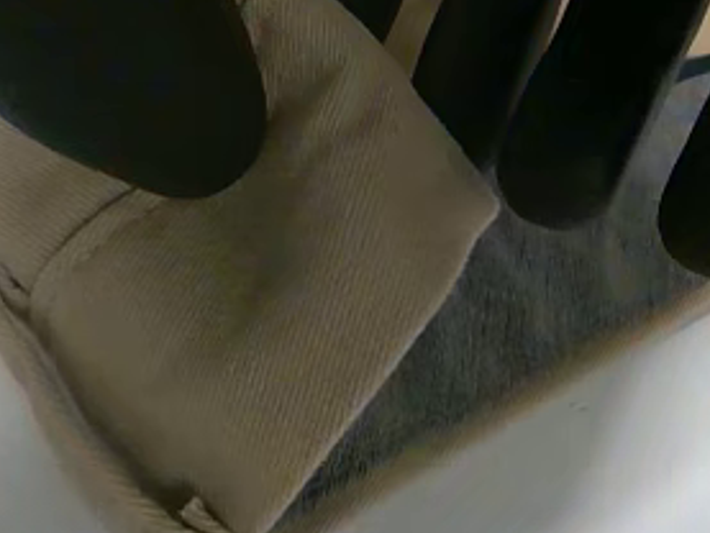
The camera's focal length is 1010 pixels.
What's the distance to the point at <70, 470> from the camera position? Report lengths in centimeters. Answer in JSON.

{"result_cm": 13.1}

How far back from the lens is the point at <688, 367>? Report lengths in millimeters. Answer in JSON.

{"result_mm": 167}

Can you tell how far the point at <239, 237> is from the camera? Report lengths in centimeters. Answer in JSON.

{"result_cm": 12.2}

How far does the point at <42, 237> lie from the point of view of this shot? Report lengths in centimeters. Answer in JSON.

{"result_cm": 13.1}

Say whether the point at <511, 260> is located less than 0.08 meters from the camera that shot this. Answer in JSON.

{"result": false}

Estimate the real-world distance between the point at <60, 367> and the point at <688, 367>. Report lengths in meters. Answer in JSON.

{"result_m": 0.100}

